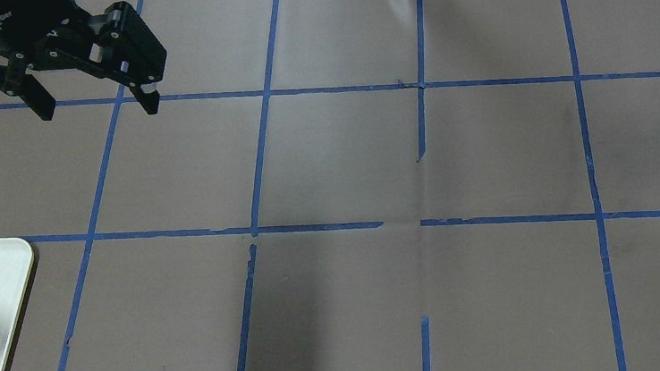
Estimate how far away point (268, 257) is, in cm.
87.4
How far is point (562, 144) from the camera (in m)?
0.926
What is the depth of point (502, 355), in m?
0.801
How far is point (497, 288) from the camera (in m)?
0.835
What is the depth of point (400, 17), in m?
1.041
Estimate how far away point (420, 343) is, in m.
0.811
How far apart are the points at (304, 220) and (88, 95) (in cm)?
43.8
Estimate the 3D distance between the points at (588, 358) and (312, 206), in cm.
43.2
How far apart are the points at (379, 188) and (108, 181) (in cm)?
41.2
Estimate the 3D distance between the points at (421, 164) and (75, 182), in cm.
52.4
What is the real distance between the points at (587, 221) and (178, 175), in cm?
60.2
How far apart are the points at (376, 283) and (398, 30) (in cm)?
44.5
